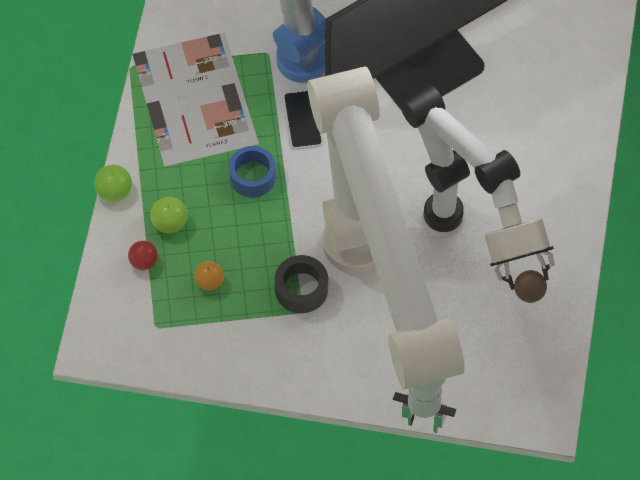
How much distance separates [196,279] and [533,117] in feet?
2.734

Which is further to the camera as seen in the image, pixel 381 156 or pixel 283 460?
pixel 283 460

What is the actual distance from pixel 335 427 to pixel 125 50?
1222mm

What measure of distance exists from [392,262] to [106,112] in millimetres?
1901

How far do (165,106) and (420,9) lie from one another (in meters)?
0.609

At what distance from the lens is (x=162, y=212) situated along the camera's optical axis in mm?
5220

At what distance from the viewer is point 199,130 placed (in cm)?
539.5

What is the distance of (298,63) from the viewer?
542.8 cm

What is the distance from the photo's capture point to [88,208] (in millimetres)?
6373

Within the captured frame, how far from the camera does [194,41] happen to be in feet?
18.053

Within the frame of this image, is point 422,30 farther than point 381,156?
Yes

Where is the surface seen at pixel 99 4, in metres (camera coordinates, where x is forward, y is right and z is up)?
(6.669, -0.590, 0.630)

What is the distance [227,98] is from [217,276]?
464 mm

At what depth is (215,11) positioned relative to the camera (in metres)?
5.542

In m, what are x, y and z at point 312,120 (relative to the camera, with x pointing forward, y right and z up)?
(5.399, -0.016, 0.259)

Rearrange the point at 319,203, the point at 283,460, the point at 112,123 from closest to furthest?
the point at 319,203 → the point at 283,460 → the point at 112,123

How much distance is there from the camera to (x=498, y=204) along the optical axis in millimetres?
5023

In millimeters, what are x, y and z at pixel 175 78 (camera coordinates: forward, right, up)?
(5457, -316, 354)

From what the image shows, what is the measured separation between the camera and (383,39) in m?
5.246

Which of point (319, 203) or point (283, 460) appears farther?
point (283, 460)

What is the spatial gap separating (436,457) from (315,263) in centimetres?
102.7

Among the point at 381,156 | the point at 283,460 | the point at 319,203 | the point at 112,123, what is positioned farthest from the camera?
the point at 112,123

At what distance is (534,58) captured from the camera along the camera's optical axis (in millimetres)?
5485
